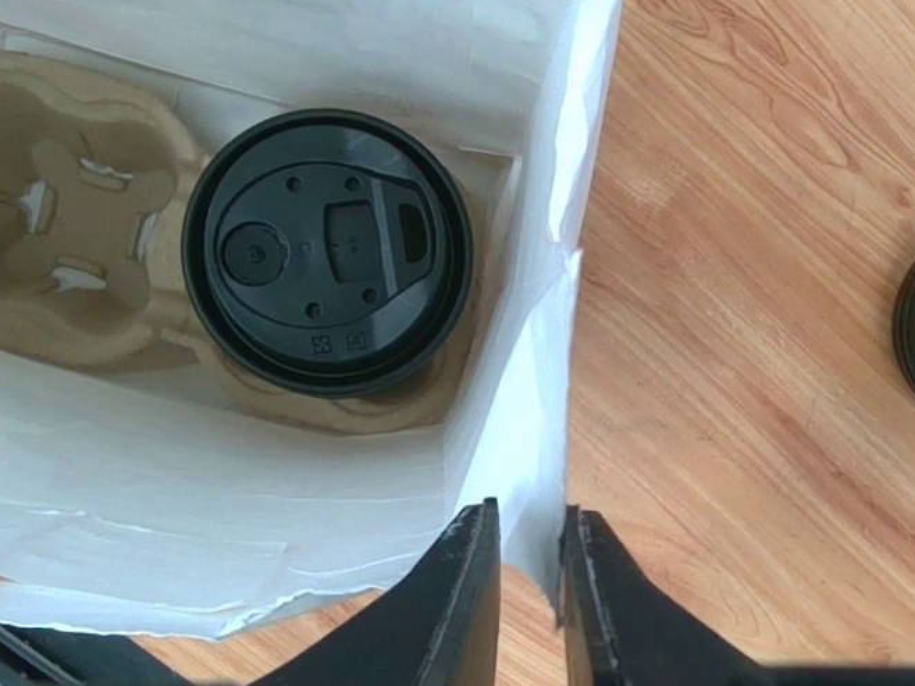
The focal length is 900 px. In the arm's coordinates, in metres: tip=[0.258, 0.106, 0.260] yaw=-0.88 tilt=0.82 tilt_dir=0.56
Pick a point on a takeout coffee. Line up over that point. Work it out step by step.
Takeout coffee: pixel (323, 253)
Spot straight below the gripper: (461, 419)
Gap right in the picture ≈ -0.045 m
Gap up in the picture ≈ 0.058 m
Picture right, in the arm's axes = (cos(yaw), sin(yaw)) = (cos(-0.88), sin(-0.88)) = (0.637, -0.771)
Picture up, in the arm's axes = (-sin(yaw), cos(yaw)) = (0.771, 0.637)
Move = gap right × picture right + gap up × picture up = -0.045 × (0.637, -0.771) + 0.058 × (0.771, 0.637) = (0.016, 0.072) m
Goal = tip + move = (0.258, 0.106) + (0.016, 0.072) = (0.274, 0.178) m
Distance to move = √(0.016² + 0.072²) = 0.074 m
Lined up already (within 0.02 m)? 0.074 ≥ 0.02, so no
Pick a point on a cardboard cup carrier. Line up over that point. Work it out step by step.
Cardboard cup carrier: pixel (10, 212)
Spot straight below the gripper: (461, 419)
Gap right in the picture ≈ -0.178 m
Gap up in the picture ≈ 0.086 m
Picture right, in the arm's axes = (cos(yaw), sin(yaw)) = (cos(-0.88), sin(-0.88)) = (0.637, -0.771)
Picture up, in the arm's axes = (-sin(yaw), cos(yaw)) = (0.771, 0.637)
Move = gap right × picture right + gap up × picture up = -0.178 × (0.637, -0.771) + 0.086 × (0.771, 0.637) = (-0.047, 0.192) m
Goal = tip + move = (0.258, 0.106) + (-0.047, 0.192) = (0.211, 0.298) m
Distance to move = √((-0.047)² + 0.192²) = 0.198 m
Lined up already (within 0.02 m)? 0.198 ≥ 0.02, so no
